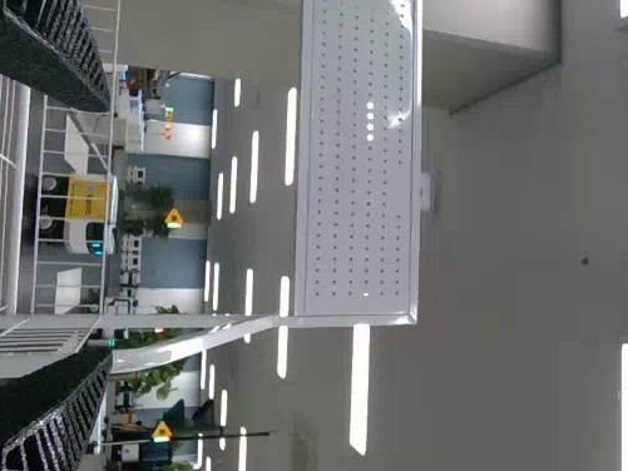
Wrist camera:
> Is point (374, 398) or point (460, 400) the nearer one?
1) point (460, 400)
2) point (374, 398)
1
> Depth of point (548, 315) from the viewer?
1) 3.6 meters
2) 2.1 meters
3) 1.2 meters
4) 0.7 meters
2
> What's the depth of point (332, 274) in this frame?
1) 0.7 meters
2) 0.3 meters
1
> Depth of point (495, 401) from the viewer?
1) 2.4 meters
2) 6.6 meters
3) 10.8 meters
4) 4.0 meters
1
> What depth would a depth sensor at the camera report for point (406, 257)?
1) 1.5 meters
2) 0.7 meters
2
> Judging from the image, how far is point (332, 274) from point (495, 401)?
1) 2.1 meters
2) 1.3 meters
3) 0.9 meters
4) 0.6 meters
1
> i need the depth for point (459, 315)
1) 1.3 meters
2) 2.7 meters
2
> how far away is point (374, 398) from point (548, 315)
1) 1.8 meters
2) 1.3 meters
1
